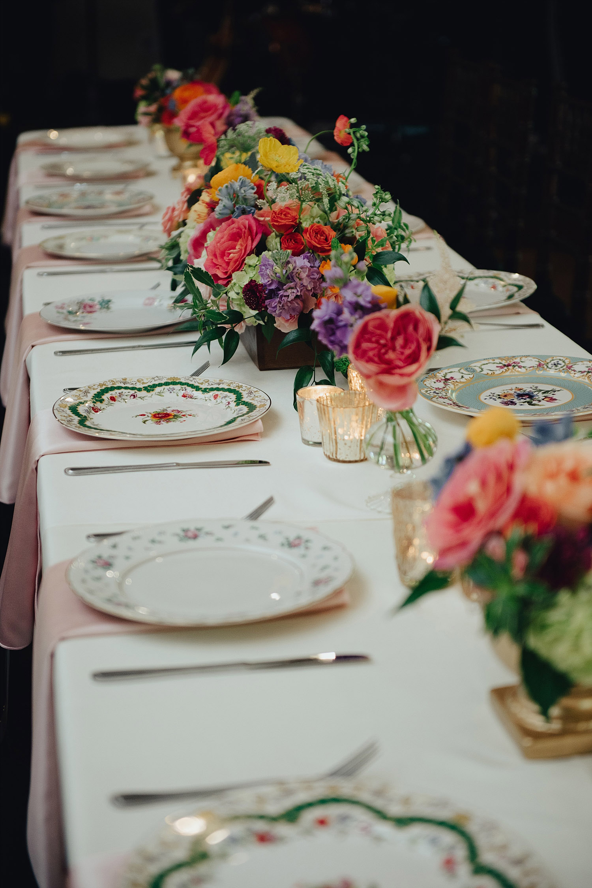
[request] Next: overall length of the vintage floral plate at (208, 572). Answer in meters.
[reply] 0.25 m
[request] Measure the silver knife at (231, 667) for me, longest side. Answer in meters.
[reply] 0.23 m
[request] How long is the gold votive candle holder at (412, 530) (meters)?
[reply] 0.09 m
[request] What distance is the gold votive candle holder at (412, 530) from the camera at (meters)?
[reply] 1.30 m
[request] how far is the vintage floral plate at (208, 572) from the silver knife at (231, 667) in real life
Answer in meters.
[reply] 0.13 m
